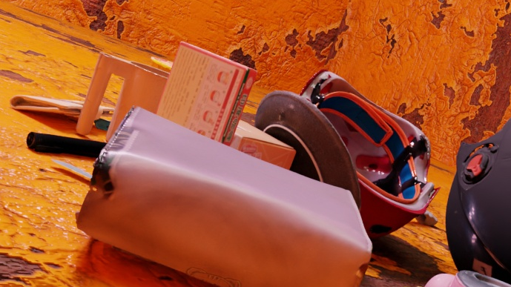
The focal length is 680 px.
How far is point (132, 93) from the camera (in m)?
0.810
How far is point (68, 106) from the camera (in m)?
0.855
